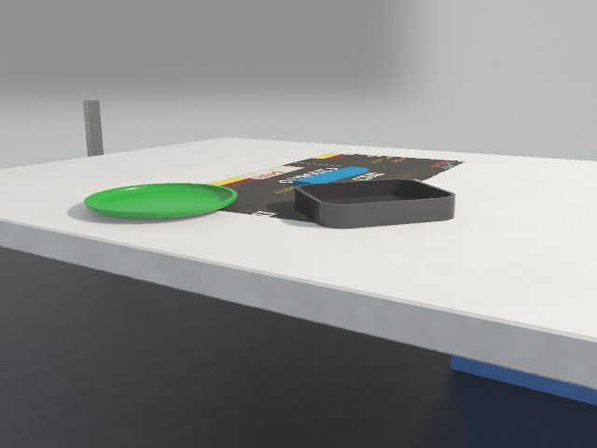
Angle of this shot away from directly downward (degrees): 76
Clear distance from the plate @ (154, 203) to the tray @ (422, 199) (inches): 2.4
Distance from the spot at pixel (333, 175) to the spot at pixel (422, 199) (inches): 9.8
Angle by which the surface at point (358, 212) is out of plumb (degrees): 0
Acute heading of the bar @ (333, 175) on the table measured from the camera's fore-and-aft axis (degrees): 36
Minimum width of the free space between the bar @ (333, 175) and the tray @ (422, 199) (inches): 3.6
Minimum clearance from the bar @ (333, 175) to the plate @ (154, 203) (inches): 4.3
